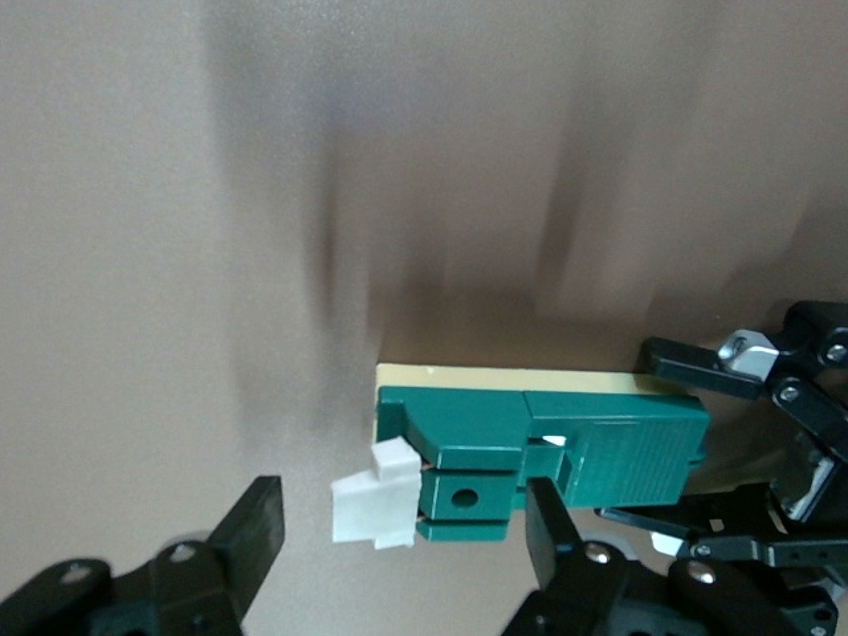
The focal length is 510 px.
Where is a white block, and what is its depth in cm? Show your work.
Location: (367, 506)
Edges: (331, 492), (419, 492)
Size in the image = 419 − 331 = 88 px
Actual size ≈ 2.7 cm
Depth = focal length × actual size ÷ size in the image = 510 × 2.7 ÷ 88 = 15.6 cm
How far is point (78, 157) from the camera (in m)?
0.156
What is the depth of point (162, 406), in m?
0.195
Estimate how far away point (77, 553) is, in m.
0.224
